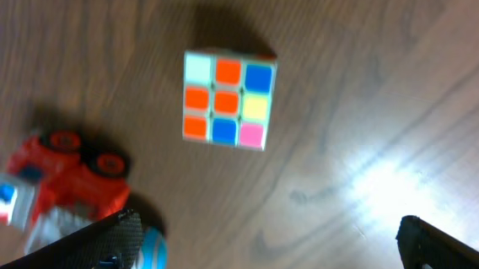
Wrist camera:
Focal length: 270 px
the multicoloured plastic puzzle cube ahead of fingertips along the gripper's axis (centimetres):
9.3
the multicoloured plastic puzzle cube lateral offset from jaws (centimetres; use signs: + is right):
-2.3
